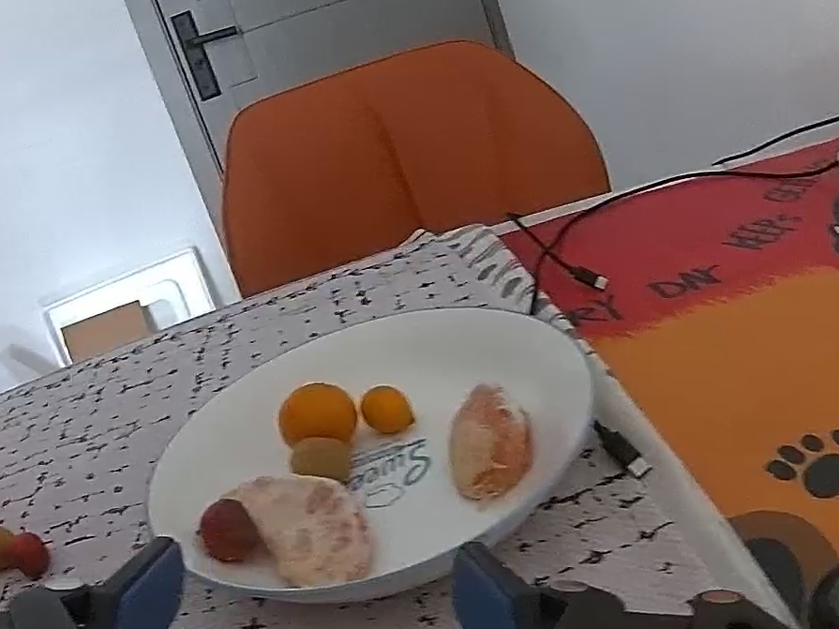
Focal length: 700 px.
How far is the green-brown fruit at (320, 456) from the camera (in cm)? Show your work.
Physical span ≈ 2.9 cm
Edge pixels: (290, 451), (351, 463)
Span in pixels = √((351 − 290)² + (463 − 451)²) = 62 px
Distance = focal length × physical span / span in pixels = 700 × 2.9 / 62 = 32.7 cm
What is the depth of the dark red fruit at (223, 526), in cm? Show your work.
Physical span ≈ 2.7 cm
Edge pixels: (211, 505), (243, 561)
Span in pixels = √((243 − 211)² + (561 − 505)²) = 64 px
Distance = focal length × physical span / span in pixels = 700 × 2.7 / 64 = 29.5 cm
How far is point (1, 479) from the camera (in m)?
0.465
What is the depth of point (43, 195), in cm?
173.6
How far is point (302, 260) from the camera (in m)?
0.807
